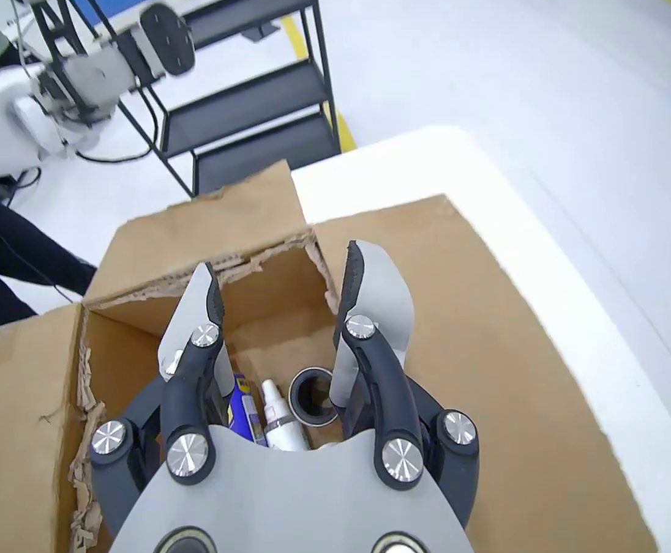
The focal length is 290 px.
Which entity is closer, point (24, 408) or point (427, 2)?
point (24, 408)

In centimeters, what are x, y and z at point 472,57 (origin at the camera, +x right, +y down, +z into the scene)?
(76.3, -122.0, 161.7)

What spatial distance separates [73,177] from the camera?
1.724 metres

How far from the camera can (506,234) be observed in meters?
0.403

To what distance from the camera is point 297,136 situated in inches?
56.53

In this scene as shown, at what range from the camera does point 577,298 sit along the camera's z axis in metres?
0.354

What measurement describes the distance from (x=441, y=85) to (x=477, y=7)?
0.908 m

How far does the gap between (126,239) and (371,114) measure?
152.6 centimetres

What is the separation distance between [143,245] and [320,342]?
0.223 meters

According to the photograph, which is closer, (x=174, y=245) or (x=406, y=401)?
(x=406, y=401)

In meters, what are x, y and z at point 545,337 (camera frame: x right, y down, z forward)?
(0.125, 0.037, 0.188)

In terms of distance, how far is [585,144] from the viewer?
125.8cm

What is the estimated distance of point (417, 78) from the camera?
160.4cm

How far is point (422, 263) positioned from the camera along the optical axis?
219mm

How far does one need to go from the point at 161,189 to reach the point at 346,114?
111.2 centimetres

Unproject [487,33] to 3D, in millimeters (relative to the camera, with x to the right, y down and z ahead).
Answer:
(913, -1450, 1706)

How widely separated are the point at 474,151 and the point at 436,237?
12.83 inches

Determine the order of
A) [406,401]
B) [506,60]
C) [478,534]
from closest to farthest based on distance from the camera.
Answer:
[406,401] < [478,534] < [506,60]

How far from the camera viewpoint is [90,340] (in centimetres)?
24.7

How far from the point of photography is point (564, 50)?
1.547m

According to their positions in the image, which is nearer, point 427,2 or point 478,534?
point 478,534

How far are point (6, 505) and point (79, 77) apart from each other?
35.1cm

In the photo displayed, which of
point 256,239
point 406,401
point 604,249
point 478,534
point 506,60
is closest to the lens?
point 406,401
